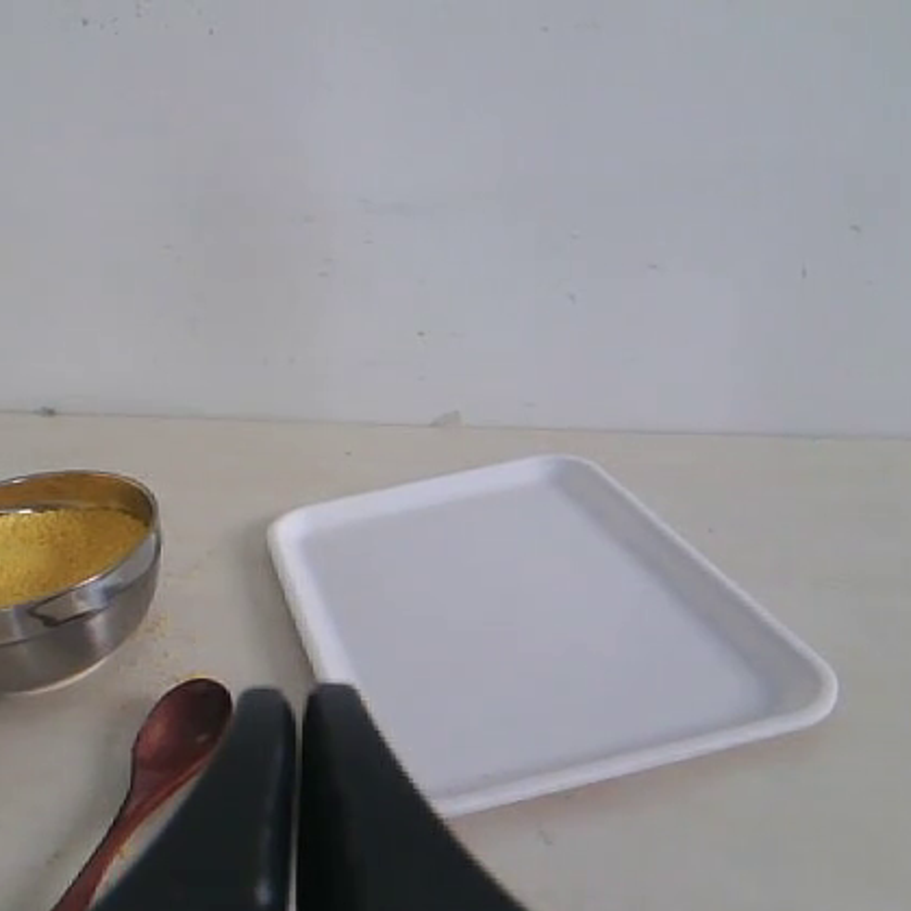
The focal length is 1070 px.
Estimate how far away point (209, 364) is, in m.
0.764
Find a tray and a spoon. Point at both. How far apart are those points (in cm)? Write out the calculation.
Tray: pixel (533, 640), depth ~ 49.2 cm
Spoon: pixel (181, 733), depth ~ 45.8 cm
Difference across the image ~ 16.1 cm
Depth difference = 49.2 - 45.8 = 3.4 cm
Distance = sqrt(difference across the image**2 + depth difference**2) = sqrt(16.1**2 + 3.4**2) = 16.5 cm
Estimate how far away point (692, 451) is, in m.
0.641
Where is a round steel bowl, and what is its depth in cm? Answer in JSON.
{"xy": [31, 646], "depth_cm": 46.2}
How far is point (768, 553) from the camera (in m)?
0.533
